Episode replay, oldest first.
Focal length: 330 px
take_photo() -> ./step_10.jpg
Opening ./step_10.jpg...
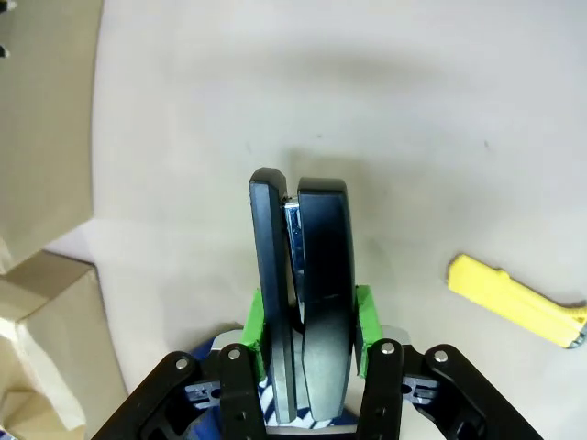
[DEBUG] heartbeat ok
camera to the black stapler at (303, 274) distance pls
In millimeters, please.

124

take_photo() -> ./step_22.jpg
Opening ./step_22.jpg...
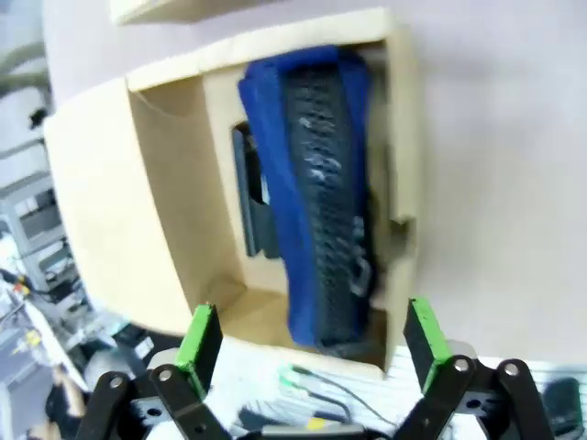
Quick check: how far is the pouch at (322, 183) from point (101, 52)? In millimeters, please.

346

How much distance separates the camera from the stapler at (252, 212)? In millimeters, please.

280

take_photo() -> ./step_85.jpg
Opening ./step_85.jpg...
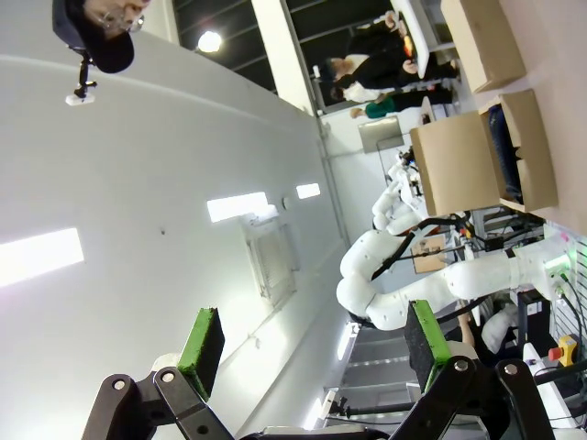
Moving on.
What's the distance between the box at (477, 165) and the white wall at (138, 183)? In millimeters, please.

1831

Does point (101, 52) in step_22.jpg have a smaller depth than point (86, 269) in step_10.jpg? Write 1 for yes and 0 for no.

0

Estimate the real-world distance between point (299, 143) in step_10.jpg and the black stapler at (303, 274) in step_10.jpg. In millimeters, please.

74

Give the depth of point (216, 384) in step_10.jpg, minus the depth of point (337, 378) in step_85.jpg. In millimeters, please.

-3712

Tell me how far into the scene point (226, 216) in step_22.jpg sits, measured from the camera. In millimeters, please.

329

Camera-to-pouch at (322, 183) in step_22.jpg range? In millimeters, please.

159

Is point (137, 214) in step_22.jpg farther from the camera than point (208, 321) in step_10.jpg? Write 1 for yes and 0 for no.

1

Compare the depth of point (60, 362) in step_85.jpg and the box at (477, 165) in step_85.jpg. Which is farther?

point (60, 362) in step_85.jpg

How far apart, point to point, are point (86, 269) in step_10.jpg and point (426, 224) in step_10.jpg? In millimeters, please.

224

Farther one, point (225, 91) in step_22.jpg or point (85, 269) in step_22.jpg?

point (85, 269) in step_22.jpg

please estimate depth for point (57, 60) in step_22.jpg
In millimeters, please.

362

